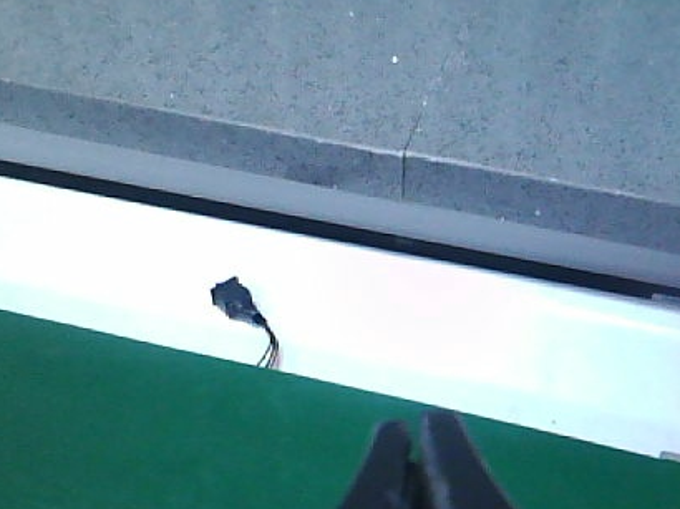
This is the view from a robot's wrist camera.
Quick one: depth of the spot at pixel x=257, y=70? 573 mm
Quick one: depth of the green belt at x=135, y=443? 390 mm
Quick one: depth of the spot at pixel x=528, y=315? 527 mm
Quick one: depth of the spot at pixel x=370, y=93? 551 mm
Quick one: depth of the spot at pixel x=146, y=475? 378 mm
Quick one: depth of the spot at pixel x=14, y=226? 603 mm
